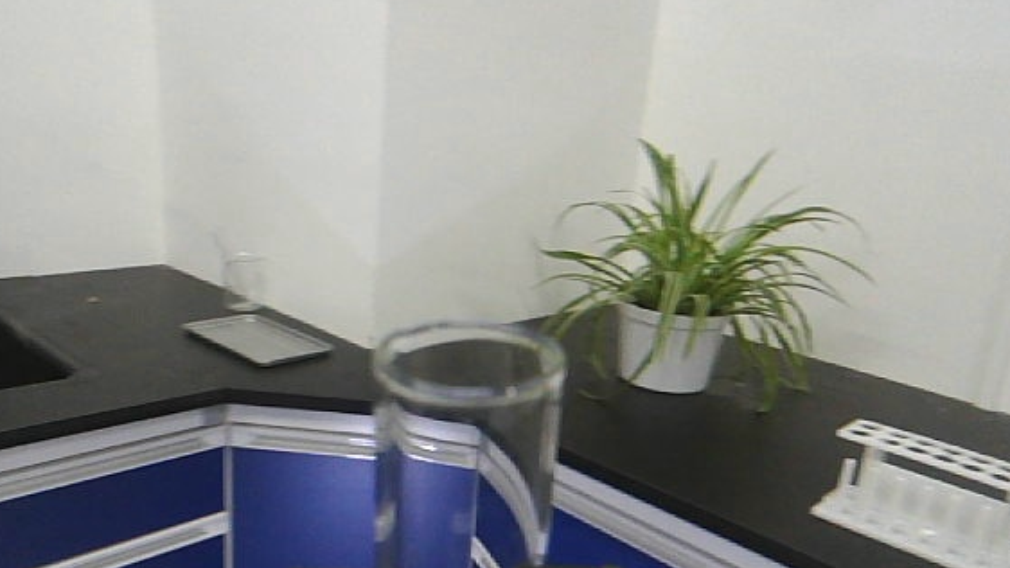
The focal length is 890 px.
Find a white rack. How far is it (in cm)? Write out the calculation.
Position in the image: (940, 522)
Edge pixels: (915, 554), (952, 446)
Apparent size = sqrt((952 - 915)^2 + (554 - 446)^2) = 114 px
Actual size ≈ 12.3 cm
Depth = focal length * actual size / apparent size = 890 * 12.3 / 114 = 96.0 cm
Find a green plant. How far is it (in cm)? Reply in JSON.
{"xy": [682, 261], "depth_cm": 136.4}
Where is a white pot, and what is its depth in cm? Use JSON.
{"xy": [676, 374], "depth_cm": 136.9}
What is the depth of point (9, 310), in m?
1.506
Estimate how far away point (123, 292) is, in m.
1.672
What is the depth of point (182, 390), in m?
1.225
